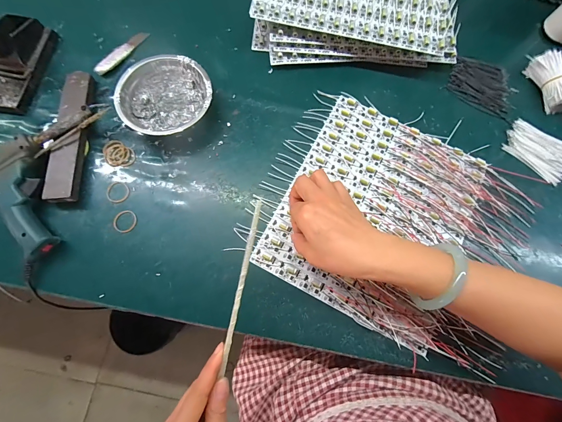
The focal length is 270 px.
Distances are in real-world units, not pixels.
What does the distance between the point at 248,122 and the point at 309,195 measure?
171 mm

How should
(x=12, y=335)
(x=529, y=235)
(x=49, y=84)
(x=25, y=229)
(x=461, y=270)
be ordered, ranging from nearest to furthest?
1. (x=461, y=270)
2. (x=25, y=229)
3. (x=529, y=235)
4. (x=49, y=84)
5. (x=12, y=335)

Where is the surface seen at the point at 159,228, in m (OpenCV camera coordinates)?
(-0.161, 0.024, 0.353)

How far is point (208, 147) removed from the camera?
1.270 feet

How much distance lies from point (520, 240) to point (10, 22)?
0.774 m

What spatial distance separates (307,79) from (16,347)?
4.445ft

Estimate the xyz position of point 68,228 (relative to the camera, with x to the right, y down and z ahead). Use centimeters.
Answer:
(-27.8, 2.3, 34.9)

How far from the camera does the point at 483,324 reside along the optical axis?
10.47 inches

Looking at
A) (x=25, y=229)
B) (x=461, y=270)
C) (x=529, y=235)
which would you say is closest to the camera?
(x=461, y=270)

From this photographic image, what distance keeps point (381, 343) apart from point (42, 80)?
1.995 ft

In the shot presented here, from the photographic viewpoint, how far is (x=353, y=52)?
1.364 ft

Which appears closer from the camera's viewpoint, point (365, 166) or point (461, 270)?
point (461, 270)

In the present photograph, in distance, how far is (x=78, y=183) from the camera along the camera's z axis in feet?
1.172

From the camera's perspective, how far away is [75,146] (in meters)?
0.360

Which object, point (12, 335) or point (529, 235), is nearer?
point (529, 235)

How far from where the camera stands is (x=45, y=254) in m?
0.330

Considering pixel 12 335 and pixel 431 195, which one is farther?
pixel 12 335

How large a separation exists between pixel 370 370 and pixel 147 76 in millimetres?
527

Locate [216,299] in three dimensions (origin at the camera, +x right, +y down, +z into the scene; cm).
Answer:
(-8.0, 11.0, 33.1)

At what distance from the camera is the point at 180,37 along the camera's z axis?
0.434 meters

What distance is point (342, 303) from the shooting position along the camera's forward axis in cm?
33.2

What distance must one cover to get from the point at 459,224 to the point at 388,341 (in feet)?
0.602

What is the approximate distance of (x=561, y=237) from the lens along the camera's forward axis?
14.62 inches
